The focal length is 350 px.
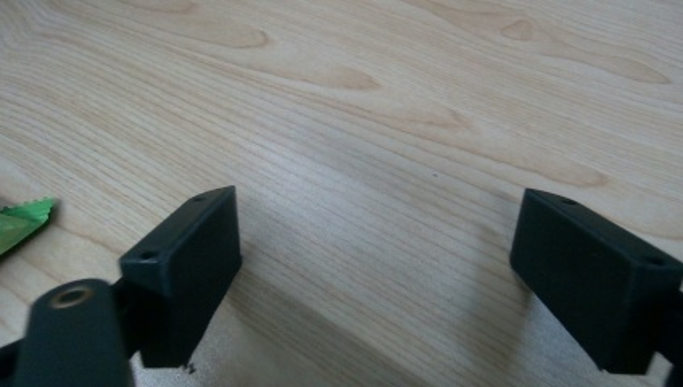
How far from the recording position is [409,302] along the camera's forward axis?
95 mm

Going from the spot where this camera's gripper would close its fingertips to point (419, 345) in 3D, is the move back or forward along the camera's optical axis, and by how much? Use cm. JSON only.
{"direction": "back", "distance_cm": 2.2}

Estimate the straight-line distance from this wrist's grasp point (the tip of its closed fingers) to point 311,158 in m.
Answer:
0.026

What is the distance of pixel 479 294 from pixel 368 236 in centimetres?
3.5

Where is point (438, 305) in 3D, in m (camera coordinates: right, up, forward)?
(0.027, -0.031, 0.095)

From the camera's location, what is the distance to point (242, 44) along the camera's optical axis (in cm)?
14.4

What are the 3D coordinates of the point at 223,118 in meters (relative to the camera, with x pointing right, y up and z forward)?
(-0.042, 0.027, 0.126)

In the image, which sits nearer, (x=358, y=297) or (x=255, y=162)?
(x=358, y=297)

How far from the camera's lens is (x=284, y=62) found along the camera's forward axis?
13.9 cm

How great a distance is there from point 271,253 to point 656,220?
4.60 inches

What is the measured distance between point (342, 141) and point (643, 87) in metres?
0.116

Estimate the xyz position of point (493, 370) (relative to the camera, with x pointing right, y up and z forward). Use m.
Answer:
(0.038, -0.044, 0.087)

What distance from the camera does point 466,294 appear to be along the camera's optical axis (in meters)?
0.096

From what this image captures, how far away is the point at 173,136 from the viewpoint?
0.122 m

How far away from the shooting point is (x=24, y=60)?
14.1 cm

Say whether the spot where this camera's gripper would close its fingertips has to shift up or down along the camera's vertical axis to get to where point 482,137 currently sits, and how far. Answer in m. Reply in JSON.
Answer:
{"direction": "up", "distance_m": 0.026}

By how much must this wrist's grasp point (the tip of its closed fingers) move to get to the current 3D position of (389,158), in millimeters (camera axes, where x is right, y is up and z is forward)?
(7, 18, 5)

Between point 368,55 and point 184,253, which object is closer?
point 184,253

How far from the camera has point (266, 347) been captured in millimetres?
90

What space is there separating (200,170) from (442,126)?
8.4cm

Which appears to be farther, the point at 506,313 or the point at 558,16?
the point at 558,16

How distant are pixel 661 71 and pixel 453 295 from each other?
126 mm

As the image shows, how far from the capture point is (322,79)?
0.134 meters

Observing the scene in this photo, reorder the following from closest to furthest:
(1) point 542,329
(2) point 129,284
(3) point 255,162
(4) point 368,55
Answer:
(2) point 129,284 → (1) point 542,329 → (3) point 255,162 → (4) point 368,55

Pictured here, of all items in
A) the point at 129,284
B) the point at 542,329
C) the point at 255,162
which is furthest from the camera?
the point at 255,162

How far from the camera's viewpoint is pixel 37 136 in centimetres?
12.3
